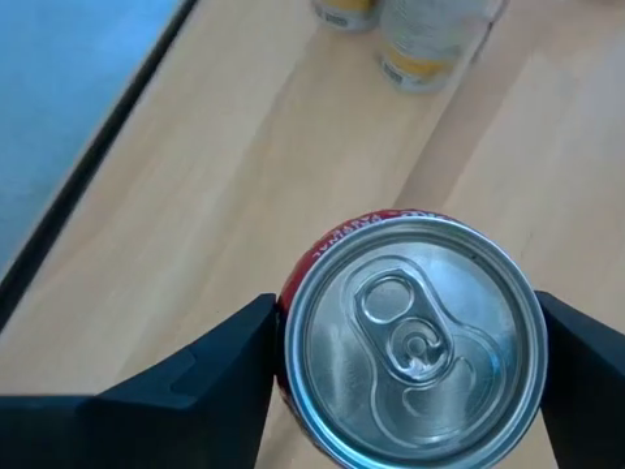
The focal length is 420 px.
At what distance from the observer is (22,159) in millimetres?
1288

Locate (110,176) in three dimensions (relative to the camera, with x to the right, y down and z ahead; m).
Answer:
(-0.146, -0.042, 0.317)

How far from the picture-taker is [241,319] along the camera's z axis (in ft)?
0.293

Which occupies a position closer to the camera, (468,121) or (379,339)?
(379,339)

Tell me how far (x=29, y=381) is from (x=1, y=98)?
52.10 inches

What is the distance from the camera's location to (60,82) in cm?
129.4

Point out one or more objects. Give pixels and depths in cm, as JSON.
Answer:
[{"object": "can", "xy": [412, 341], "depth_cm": 8.4}]

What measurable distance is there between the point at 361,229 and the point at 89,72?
1449 millimetres

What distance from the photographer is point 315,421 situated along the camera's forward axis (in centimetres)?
8.2

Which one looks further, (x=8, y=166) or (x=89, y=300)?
(x=8, y=166)

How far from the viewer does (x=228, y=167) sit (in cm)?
30.9

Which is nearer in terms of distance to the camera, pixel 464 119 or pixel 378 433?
pixel 378 433

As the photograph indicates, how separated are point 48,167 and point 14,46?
385mm

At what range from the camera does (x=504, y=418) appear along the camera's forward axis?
0.263ft

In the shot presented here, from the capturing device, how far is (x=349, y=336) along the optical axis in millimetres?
85

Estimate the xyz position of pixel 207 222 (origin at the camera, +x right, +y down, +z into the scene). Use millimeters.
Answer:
(-74, -9, 307)

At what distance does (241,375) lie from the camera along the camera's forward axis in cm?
7.6

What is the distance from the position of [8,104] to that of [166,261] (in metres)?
1.330
